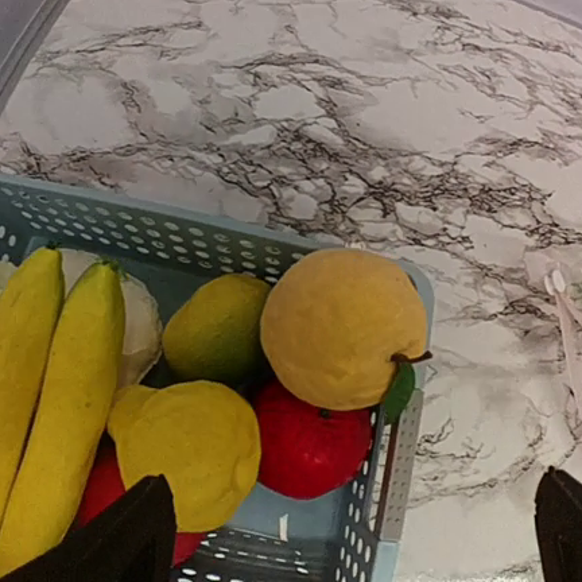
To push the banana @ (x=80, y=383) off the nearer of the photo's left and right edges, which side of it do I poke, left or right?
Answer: right
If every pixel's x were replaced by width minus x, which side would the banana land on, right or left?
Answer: right
